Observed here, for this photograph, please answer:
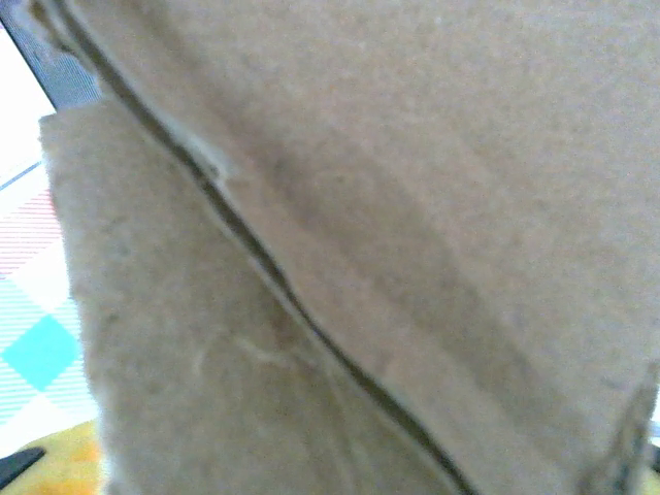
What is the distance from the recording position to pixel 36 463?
0.06 m

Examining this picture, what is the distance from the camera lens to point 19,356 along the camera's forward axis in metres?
0.63

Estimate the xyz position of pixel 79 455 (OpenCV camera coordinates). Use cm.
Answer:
(-4.0, 3.4, 6.6)

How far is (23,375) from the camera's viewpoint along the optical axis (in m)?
0.62

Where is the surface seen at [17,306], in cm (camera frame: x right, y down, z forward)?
(-49.8, 9.3, 64.8)

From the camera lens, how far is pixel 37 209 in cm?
70.0

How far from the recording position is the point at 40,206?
0.70 m

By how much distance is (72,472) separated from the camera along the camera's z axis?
0.06 meters

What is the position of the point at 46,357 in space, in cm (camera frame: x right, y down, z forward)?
(-44.4, 17.3, 63.9)

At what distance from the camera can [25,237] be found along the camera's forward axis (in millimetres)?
681

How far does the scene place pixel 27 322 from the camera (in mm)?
646

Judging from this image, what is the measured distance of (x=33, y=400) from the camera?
0.62 metres
